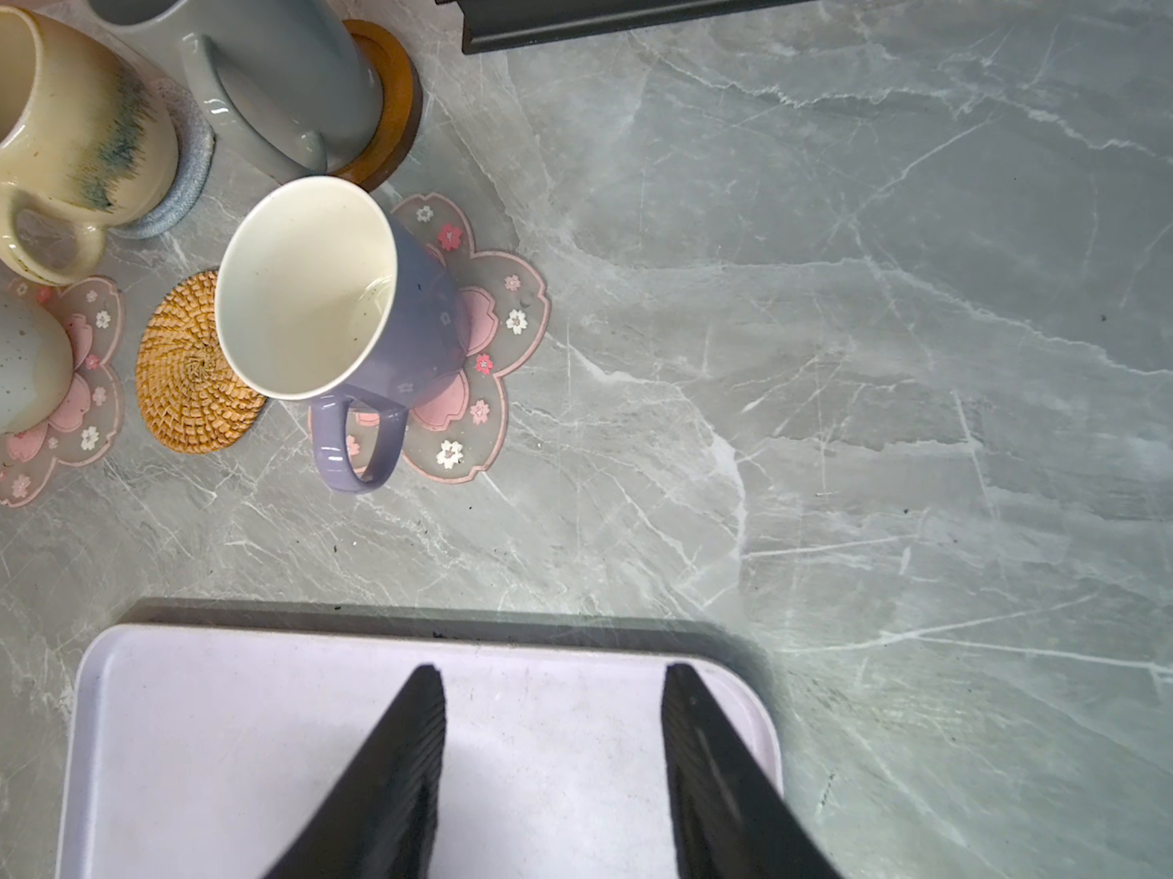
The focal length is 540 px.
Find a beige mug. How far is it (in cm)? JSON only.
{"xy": [39, 114], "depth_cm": 27.2}
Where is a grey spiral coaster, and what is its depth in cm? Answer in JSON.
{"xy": [193, 134], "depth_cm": 36.2}
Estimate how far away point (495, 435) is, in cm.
28.1
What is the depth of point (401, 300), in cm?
21.1
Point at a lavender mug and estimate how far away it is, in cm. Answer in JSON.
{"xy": [338, 311], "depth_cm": 28.6}
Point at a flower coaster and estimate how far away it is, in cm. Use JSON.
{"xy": [455, 434], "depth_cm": 28.7}
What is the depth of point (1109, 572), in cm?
21.0
